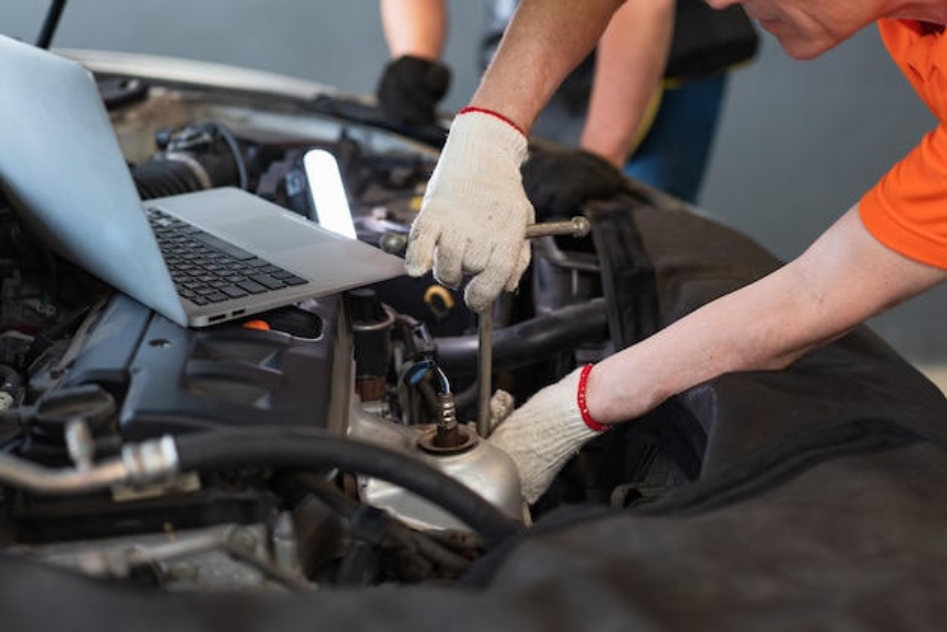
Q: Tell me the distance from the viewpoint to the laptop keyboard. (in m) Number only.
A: 1.48
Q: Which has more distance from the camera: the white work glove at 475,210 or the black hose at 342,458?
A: white work glove
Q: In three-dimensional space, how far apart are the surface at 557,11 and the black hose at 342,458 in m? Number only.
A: 0.69
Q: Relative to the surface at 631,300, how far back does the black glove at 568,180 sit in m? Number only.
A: 0.26
